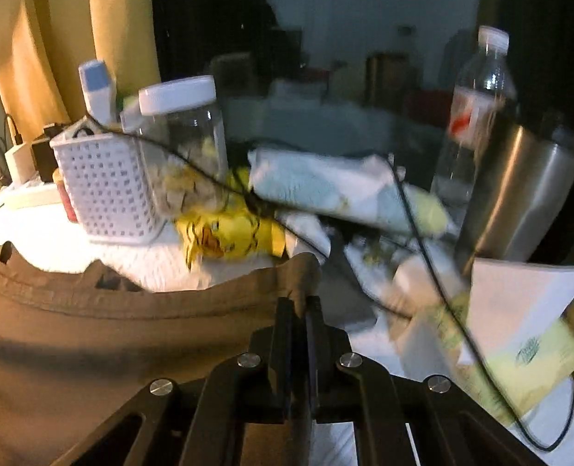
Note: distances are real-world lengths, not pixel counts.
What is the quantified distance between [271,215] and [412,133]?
414 millimetres

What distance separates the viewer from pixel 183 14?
0.319 meters

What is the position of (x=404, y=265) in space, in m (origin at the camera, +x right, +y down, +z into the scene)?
(0.094, 0.026, 0.215)

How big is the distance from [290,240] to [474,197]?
0.548 ft

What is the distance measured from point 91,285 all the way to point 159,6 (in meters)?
0.405

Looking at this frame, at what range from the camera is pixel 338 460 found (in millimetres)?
120

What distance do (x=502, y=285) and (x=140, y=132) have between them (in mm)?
252

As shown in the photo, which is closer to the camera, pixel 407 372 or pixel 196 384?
pixel 196 384

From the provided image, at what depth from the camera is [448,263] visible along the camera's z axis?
217 mm

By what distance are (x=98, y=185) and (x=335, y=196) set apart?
204 mm

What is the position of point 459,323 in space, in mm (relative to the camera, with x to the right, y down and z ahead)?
(93, 50, 129)

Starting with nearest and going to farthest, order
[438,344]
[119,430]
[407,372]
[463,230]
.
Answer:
[119,430]
[438,344]
[407,372]
[463,230]

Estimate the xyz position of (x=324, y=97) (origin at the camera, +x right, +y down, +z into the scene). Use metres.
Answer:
(0.065, -0.239, 0.460)

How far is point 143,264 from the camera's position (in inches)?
9.19

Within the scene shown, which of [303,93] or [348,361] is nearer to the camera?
[348,361]

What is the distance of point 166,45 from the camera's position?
351mm

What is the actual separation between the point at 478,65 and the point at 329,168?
188mm

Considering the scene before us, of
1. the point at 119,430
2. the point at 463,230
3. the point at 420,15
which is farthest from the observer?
the point at 420,15

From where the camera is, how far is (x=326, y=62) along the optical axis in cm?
42.1

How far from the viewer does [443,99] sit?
45.1cm

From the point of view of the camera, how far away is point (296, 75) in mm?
432

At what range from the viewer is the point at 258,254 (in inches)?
9.41
